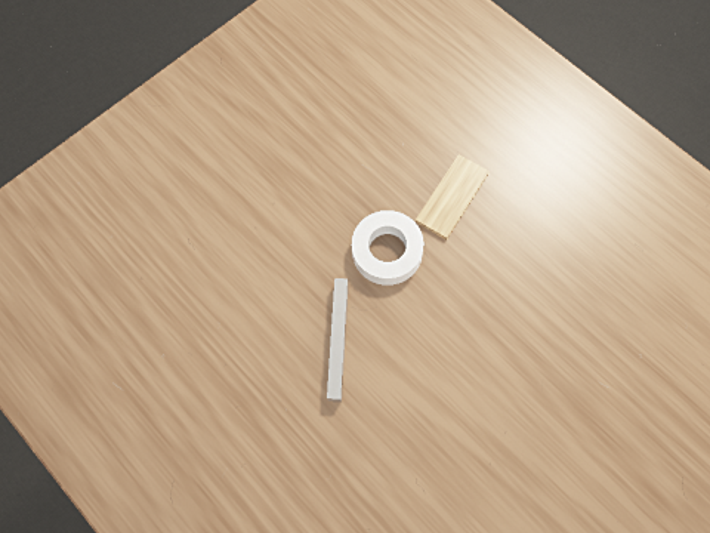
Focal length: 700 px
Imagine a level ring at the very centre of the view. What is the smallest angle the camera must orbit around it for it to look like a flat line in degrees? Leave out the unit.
72
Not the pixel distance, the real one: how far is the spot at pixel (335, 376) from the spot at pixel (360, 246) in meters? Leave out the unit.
0.107
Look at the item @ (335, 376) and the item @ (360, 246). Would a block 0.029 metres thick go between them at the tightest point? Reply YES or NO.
NO
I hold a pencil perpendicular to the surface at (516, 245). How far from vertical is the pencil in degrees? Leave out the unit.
0
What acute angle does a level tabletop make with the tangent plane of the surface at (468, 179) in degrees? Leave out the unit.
0
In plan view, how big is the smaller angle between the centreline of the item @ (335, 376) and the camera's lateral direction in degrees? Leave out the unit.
87
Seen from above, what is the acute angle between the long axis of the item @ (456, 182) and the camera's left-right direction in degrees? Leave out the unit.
57
